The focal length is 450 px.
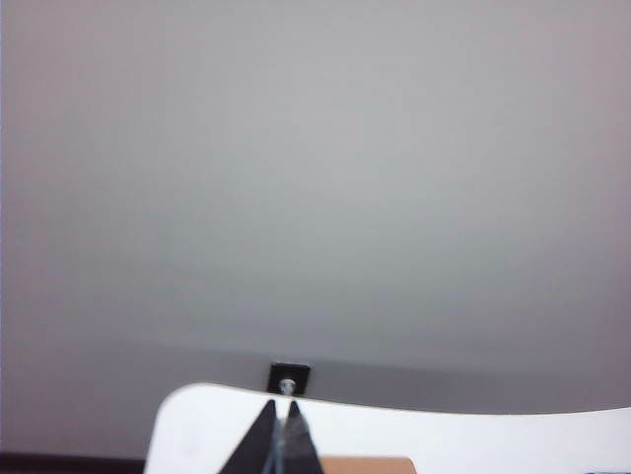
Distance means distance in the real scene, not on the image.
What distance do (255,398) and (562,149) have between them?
668mm

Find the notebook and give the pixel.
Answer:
(366, 464)

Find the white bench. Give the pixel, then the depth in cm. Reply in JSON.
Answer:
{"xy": [472, 434], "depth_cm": 55.5}

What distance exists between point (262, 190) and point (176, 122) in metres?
0.175

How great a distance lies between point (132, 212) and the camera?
0.785 metres

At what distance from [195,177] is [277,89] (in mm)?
204

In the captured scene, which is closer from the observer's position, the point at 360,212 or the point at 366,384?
the point at 360,212

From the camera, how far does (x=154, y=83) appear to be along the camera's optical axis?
0.690 meters

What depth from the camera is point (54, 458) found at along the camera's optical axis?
3.492 ft

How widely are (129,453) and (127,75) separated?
0.874 m

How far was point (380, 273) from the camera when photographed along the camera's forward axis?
35.15 inches

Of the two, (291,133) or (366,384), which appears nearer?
(291,133)

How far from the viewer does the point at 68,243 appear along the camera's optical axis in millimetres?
801

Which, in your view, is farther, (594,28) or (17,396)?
(17,396)

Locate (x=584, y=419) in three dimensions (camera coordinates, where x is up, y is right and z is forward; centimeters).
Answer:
(-24.7, 35.5, 61.3)

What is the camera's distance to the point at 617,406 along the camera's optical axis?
3.737 ft

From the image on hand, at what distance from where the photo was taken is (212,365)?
38.11 inches

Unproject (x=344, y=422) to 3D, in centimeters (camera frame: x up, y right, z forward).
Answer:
(-21.8, 2.5, 53.3)

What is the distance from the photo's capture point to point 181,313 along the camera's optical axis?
2.938 ft
